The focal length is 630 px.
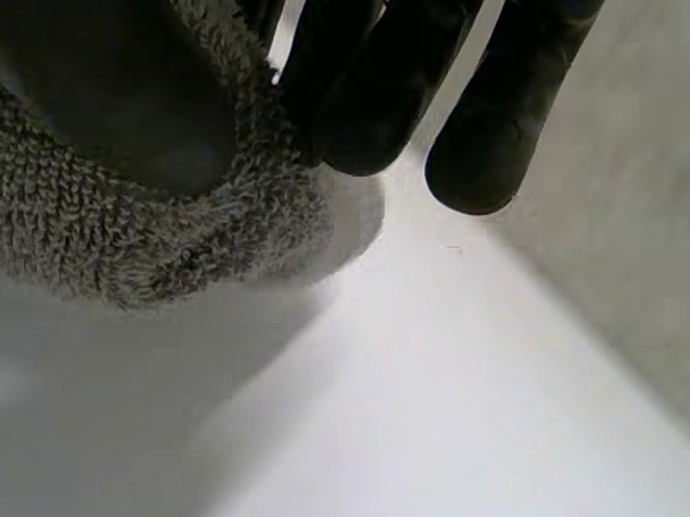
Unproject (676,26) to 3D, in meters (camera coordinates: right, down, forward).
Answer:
(0.285, -0.201, 0.558)

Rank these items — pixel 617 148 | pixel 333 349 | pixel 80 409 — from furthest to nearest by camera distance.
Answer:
pixel 617 148, pixel 333 349, pixel 80 409

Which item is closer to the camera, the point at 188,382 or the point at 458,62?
the point at 188,382

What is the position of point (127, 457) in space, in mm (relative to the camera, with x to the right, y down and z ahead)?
(-118, 108, 336)

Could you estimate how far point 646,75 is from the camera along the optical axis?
0.576 meters

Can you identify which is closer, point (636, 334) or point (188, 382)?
point (188, 382)

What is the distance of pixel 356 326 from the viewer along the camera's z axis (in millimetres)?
455

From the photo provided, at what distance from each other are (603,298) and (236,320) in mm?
385

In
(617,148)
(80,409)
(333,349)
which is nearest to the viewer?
(80,409)

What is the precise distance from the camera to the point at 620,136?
595 mm

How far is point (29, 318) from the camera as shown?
34.1cm

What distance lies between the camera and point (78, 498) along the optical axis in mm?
311

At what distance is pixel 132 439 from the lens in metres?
0.342

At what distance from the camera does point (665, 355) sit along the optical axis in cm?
62.4

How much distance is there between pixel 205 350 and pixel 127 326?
0.052 metres

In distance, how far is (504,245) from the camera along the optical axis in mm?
639

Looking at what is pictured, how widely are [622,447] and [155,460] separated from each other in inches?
14.64

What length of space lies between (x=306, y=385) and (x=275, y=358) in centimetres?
2.7

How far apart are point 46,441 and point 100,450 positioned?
0.094ft

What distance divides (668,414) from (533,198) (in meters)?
0.235

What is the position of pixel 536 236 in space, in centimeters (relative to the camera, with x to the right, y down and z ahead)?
(18.8, -2.3, 64.5)

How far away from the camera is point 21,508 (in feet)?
0.959
